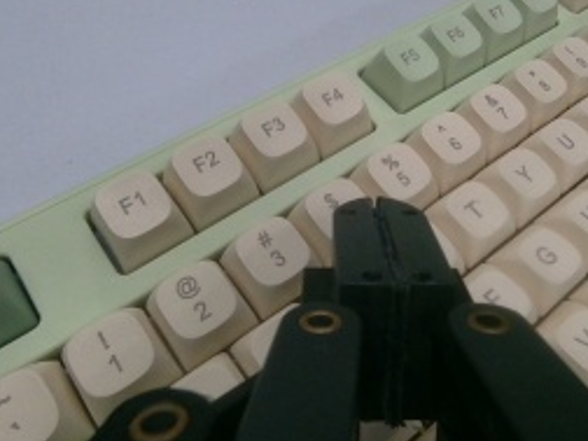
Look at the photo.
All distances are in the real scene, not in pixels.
distance from point column 173, row 57 to point column 372, row 409: 166mm
depth reading for point column 22, row 344: 107mm
distance camera to point column 225, row 318: 105mm
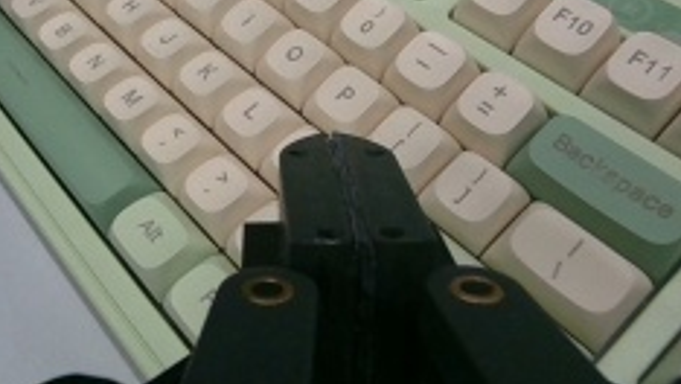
distance from point column 330, row 77 to point column 68, row 27: 84mm
depth reading for point column 45, row 164: 164mm
distance camera to point column 632, row 379: 123mm
